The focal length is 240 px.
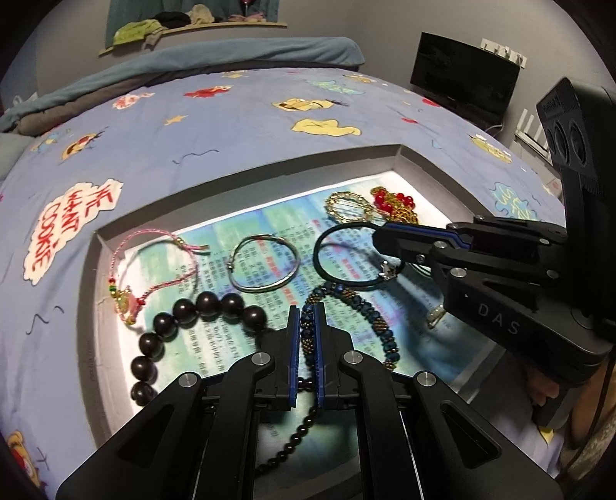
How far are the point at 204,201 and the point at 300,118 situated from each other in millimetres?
250

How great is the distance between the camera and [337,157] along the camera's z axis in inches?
7.66

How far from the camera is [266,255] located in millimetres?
157

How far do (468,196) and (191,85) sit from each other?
2.523 ft

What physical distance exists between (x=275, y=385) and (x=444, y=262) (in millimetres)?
90

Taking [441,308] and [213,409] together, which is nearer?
[213,409]

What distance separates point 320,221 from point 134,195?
0.619 ft

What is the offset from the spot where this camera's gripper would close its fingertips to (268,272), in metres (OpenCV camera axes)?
(-0.025, -0.023, 0.018)

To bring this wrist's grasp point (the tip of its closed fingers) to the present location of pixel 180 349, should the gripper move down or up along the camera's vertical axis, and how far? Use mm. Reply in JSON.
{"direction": "down", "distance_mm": 18}

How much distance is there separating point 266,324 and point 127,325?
0.09 meters

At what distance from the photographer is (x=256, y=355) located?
0.08m

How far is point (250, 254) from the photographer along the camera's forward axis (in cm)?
15.6

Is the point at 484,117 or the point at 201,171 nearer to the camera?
the point at 201,171

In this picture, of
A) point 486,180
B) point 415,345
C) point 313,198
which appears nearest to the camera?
point 415,345

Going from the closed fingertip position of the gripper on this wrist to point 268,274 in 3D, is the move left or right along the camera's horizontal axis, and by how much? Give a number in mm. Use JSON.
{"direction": "left", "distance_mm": 25}

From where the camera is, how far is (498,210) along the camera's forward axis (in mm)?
228

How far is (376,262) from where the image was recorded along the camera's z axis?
0.16 m

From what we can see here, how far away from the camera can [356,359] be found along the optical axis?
7.8 cm

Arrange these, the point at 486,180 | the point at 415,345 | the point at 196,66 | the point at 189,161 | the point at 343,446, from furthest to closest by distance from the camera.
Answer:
1. the point at 196,66
2. the point at 486,180
3. the point at 189,161
4. the point at 415,345
5. the point at 343,446

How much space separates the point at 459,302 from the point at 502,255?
0.214 feet

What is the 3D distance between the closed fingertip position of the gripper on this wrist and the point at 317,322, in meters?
0.03

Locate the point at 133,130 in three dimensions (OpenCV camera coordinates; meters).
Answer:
(-0.316, -0.224, 0.299)

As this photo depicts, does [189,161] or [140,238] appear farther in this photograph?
[189,161]

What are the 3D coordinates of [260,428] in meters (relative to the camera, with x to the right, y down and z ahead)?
(-0.023, 0.084, 0.089)

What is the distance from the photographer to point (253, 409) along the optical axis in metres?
0.06

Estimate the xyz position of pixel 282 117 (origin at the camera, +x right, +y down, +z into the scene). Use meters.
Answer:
(-0.041, -0.213, 0.327)

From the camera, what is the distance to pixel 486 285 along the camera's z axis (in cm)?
7.5
